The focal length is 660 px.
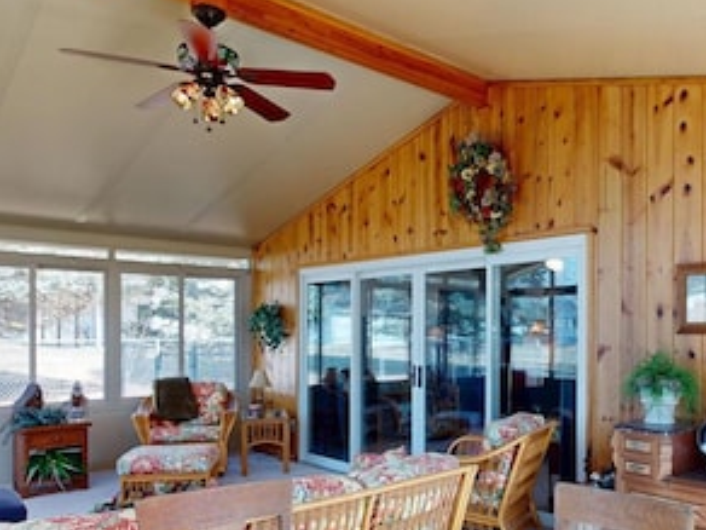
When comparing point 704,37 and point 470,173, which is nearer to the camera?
point 704,37

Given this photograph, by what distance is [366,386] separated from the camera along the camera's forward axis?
21.3 ft

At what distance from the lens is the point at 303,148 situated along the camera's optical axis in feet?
20.1

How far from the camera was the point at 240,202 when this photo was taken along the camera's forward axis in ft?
23.1

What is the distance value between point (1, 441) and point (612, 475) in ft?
18.1

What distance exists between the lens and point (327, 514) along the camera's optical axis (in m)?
2.45

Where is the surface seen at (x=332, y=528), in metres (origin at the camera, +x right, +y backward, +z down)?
(-0.07, -2.47, 1.00)

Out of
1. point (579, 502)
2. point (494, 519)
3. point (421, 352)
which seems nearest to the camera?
point (579, 502)

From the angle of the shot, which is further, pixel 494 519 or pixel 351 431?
pixel 351 431

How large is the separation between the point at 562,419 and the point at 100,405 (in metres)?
4.86

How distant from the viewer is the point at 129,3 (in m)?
4.13

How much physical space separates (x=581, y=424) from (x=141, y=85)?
380 centimetres

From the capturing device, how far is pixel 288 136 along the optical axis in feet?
19.3

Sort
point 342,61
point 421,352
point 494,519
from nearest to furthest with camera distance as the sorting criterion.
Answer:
point 494,519
point 342,61
point 421,352

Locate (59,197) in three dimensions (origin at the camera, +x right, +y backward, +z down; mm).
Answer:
(-2554, -6522, -565)

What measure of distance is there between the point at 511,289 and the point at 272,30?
2.41 meters

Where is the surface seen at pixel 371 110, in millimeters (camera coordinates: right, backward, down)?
(193, -5637, -1253)

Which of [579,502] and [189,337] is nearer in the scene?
[579,502]

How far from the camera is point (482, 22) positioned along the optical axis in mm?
3819

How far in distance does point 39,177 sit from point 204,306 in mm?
2408

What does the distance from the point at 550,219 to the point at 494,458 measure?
5.87 ft

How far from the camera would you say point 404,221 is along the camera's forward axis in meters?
6.08

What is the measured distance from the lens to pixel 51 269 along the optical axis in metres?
7.16
